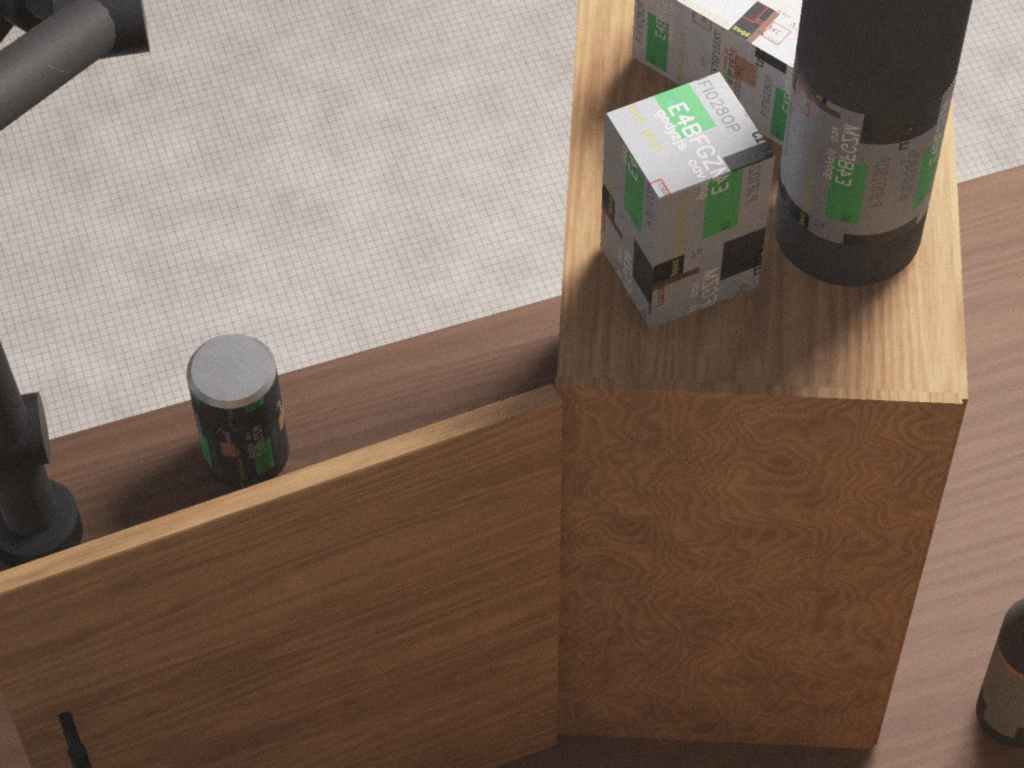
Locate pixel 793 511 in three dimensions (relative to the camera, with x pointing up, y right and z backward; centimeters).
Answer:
(-7.8, 17.1, -152.4)

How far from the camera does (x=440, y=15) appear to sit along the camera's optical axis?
316.1 centimetres

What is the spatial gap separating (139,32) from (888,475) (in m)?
0.564

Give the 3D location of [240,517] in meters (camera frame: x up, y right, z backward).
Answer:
(-0.074, -0.150, -1.384)

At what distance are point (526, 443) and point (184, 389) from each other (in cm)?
146.3

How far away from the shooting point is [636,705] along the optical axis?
5.764 ft

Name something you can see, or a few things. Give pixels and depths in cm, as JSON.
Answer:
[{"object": "box", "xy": [684, 199], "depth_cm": 135.3}]

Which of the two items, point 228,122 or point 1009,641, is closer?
point 1009,641

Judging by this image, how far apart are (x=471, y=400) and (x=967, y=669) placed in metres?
0.434

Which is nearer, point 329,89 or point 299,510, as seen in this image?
point 299,510

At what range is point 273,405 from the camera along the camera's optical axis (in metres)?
1.848

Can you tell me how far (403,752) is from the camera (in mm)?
1707

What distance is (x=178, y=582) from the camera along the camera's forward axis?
1414mm

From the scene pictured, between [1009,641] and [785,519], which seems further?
[1009,641]

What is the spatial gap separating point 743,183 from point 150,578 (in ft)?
1.297

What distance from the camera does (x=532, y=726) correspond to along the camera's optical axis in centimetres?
175.4

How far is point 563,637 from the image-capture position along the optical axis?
1678 mm

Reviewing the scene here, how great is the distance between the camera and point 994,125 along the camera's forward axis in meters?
3.056
